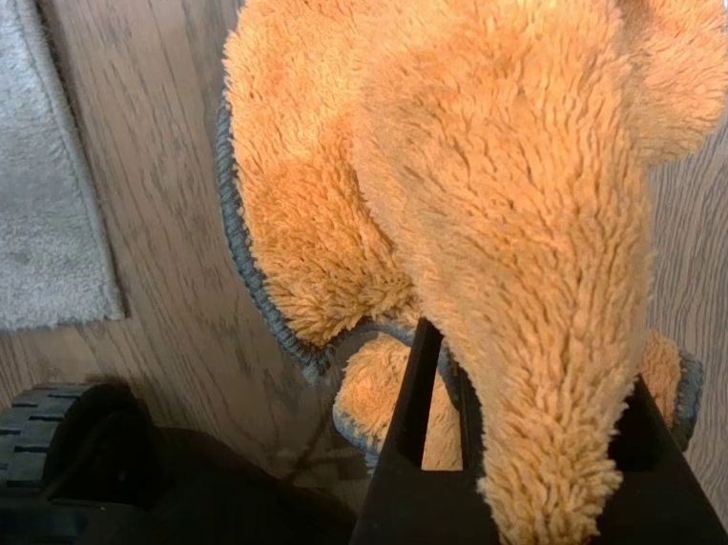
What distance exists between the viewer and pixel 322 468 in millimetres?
565

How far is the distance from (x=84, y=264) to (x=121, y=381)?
11.7cm

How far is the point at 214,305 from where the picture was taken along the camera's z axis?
522mm

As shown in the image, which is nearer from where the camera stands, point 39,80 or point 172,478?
point 39,80

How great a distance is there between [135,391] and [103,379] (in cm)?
2.9

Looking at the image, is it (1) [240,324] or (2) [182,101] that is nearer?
(2) [182,101]

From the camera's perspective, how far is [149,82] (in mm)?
461

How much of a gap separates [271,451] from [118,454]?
0.408 ft

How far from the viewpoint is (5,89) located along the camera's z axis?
0.464m

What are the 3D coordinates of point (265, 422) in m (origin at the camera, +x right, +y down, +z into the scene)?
(-0.089, 0.136, 0.558)

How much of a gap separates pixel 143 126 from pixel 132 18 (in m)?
0.072

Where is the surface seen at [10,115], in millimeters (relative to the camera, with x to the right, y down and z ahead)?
(-247, -110, 470)

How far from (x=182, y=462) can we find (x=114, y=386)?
0.094 m

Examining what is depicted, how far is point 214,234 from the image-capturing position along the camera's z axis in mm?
497

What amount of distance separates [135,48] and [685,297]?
44.8 centimetres

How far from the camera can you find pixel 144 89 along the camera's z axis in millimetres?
464

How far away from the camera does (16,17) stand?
0.445 meters

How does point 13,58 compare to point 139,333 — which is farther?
point 139,333

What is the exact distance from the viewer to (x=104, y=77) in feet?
1.529

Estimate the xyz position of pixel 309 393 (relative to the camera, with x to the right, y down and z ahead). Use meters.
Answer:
(-0.048, 0.107, 0.538)

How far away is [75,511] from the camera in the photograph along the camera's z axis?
43.0 centimetres
